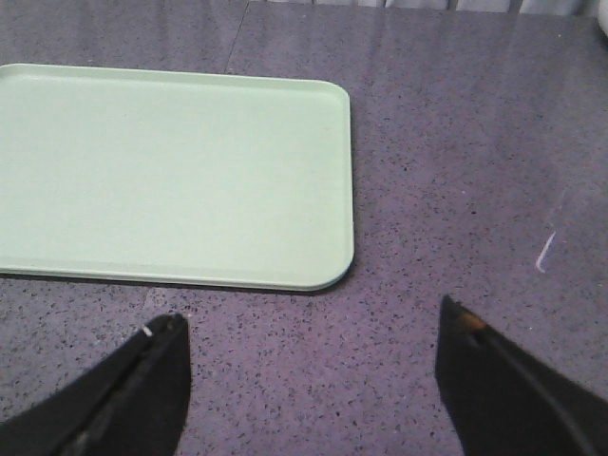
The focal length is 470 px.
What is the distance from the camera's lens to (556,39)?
59.7 centimetres

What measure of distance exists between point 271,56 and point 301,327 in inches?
14.22

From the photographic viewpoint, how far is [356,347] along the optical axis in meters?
0.288

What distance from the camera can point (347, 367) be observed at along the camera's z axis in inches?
10.98

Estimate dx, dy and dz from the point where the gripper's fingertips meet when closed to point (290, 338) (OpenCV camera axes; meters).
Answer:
(-0.010, 0.044, 0.174)

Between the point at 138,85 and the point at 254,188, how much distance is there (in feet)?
0.665

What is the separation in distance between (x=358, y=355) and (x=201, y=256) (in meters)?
0.128

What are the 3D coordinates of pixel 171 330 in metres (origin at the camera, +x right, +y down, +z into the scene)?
(-0.028, 0.025, 0.103)

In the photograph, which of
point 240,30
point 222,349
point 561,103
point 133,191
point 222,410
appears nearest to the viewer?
point 222,410

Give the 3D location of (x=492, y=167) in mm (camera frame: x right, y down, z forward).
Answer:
(168, -43, 413)

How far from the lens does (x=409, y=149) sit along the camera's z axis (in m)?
0.427

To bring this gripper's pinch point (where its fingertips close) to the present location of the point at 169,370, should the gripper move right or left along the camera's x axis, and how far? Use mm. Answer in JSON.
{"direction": "left", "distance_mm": 31}

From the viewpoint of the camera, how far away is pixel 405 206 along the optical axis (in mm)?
375

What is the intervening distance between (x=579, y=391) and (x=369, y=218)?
0.290 m

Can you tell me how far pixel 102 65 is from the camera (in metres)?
0.522

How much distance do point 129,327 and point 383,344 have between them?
0.158 metres

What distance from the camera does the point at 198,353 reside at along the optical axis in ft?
0.928

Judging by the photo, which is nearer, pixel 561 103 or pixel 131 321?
pixel 131 321

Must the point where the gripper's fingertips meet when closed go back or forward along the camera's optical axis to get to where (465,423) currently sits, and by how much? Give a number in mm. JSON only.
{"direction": "back", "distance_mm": 18}

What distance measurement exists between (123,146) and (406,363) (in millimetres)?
297

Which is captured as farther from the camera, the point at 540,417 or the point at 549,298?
the point at 549,298

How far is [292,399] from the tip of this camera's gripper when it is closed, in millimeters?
164

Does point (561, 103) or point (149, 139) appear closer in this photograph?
point (149, 139)

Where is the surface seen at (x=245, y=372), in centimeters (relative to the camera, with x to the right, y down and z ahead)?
(-3.2, 9.1, 27.5)

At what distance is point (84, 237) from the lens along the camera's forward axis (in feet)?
1.115

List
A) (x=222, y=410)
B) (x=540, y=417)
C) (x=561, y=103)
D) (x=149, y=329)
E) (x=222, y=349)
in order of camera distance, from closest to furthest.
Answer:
(x=540, y=417) → (x=149, y=329) → (x=222, y=410) → (x=222, y=349) → (x=561, y=103)

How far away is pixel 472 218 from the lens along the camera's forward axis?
14.48 inches
